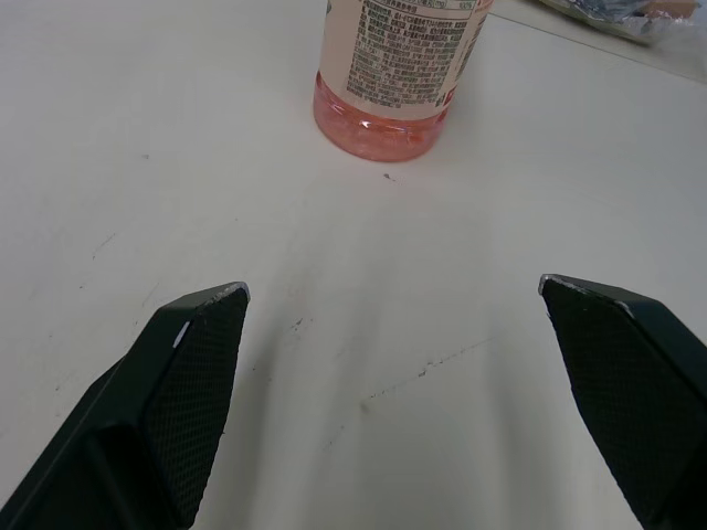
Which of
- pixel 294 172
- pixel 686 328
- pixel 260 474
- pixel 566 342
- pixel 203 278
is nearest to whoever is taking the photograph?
pixel 686 328

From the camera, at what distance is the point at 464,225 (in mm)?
180

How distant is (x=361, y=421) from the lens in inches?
5.02

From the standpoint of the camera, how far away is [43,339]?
0.405ft

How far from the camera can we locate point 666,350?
0.063 m

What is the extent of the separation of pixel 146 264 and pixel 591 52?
1.043 feet

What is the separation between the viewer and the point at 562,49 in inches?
11.46

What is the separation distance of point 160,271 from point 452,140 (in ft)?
0.473

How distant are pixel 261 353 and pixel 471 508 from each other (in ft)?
0.243

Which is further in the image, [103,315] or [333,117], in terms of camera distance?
[333,117]

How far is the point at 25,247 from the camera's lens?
137 mm

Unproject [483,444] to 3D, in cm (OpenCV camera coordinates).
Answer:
(4.0, 5.5, 12.9)

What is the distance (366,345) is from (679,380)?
9.1 centimetres

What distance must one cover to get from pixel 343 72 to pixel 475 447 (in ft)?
0.456

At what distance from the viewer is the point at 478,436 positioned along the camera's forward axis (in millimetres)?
130

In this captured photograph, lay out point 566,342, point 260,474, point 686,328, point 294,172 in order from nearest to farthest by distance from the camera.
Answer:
1. point 686,328
2. point 566,342
3. point 260,474
4. point 294,172

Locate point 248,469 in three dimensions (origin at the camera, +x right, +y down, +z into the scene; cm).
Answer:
(-2.8, 5.6, 11.5)

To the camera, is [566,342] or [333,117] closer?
[566,342]

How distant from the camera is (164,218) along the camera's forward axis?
0.153 meters

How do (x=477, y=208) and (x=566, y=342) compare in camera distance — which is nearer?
(x=566, y=342)

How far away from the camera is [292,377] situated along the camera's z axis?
0.130 metres

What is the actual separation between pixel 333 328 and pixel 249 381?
31mm

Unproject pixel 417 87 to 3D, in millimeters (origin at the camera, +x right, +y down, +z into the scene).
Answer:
(25, -67, 166)
